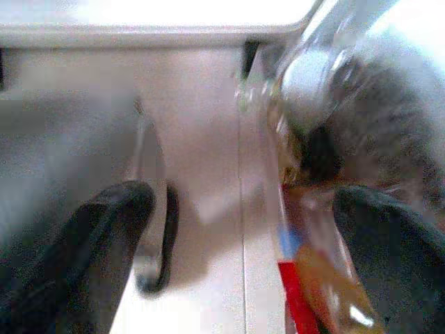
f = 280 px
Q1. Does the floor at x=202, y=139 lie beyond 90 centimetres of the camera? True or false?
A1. False.

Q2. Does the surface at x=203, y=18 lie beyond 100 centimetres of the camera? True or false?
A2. False.

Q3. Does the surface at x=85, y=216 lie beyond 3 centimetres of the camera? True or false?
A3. True.

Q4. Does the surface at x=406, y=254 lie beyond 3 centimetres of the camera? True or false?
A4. True.

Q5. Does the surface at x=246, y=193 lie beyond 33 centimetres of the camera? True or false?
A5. True.

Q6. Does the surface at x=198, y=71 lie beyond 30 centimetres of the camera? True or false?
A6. True.

